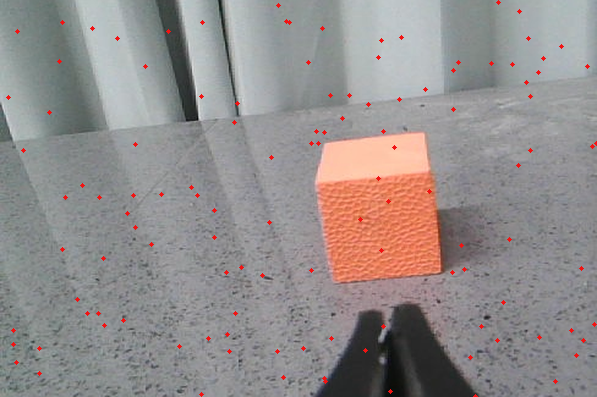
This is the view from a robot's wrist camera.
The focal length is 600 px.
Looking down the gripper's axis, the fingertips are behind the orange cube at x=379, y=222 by 18 centimetres.
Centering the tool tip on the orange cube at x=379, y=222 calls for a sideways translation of 1 centimetre to the left.
